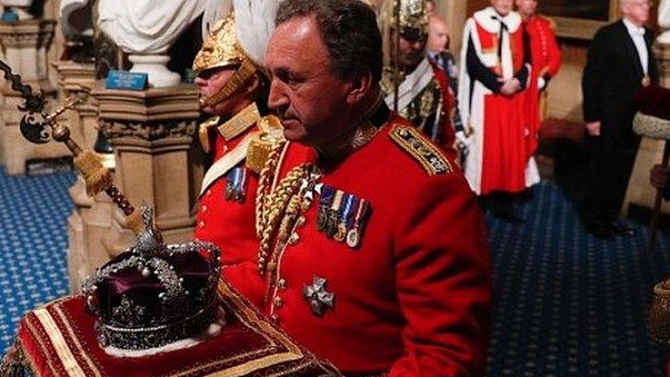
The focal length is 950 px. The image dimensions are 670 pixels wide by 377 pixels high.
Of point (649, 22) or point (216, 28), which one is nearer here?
point (216, 28)

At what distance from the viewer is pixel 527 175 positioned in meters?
7.99

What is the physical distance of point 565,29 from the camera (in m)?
9.35

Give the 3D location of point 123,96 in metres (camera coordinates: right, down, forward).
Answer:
(-1.01, -0.44, 4.55)

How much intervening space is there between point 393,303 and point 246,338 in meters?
0.32

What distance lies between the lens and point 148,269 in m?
1.79

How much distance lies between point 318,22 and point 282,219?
473 mm

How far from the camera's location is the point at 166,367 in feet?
5.44

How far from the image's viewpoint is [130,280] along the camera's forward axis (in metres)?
1.77

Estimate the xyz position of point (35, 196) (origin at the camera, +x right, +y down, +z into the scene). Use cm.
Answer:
(-263, 7, 838)

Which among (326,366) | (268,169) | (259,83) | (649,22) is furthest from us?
(649,22)

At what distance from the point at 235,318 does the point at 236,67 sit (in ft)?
3.79

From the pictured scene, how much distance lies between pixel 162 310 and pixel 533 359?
3400 mm

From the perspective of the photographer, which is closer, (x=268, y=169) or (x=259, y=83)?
(x=268, y=169)

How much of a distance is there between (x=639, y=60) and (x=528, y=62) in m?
1.09

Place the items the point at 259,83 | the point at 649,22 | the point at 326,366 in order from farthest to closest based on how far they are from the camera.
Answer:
the point at 649,22, the point at 259,83, the point at 326,366

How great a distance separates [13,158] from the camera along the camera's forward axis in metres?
9.18

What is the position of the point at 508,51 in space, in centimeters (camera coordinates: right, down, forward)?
(140, -110, 758)

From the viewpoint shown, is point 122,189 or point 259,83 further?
point 122,189

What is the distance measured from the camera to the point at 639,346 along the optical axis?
4948 millimetres

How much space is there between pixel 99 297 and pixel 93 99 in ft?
12.2

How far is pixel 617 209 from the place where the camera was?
7.20m

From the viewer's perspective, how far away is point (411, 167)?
187 cm
